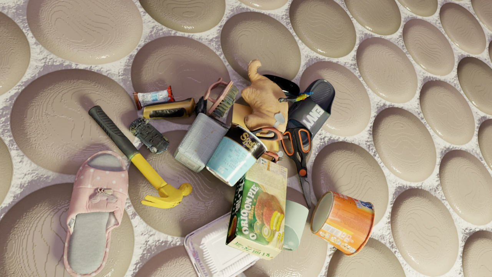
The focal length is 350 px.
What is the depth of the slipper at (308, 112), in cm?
104.4
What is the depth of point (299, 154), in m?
0.967
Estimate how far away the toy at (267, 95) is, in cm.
97.8
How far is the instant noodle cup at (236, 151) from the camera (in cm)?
82.1
